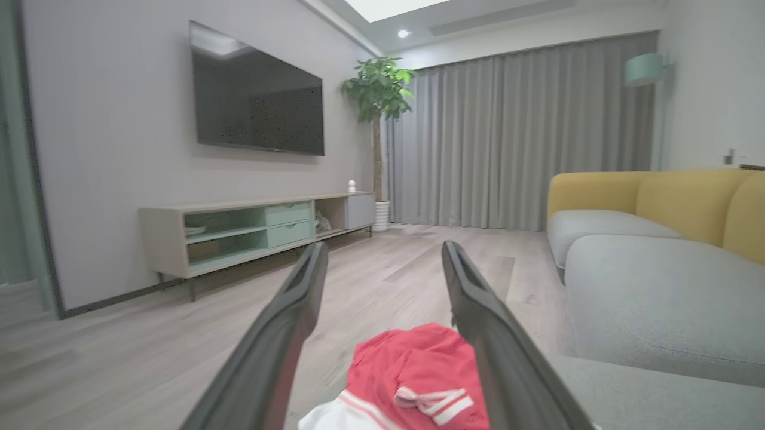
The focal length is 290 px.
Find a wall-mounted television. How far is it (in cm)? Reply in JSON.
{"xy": [257, 108], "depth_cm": 211.7}
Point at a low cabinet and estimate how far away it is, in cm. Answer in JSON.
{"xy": [251, 226], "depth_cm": 195.4}
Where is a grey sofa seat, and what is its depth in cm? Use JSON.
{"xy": [657, 393], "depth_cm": 33.1}
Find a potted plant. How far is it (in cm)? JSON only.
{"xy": [377, 90], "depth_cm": 315.0}
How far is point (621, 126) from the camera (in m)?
2.97
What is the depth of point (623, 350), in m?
0.55
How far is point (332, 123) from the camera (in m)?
3.02
